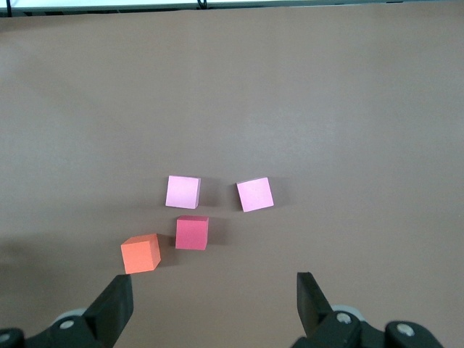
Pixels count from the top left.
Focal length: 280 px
(1) Teleop check — nudging the hand 80 centimetres forward, would it still be short of the orange block near (141, 249)? True or false?
Solution: False
(2) The small matte light pink cube near (255, 193): nearer than 22 centimetres to the end effector's fingertips? True or false?
Solution: False
(3) side-to-side offset of the light pink block near (183, 195) from fingertips
I need it in cm. Reply in plain English.
Solution: Probably 8.7 centimetres to the left.
(4) how far do the fingers have to go forward to get to the light pink block near (183, 195)
I need it in cm. Reply in plain English.
Solution: About 40.2 centimetres, forward only.
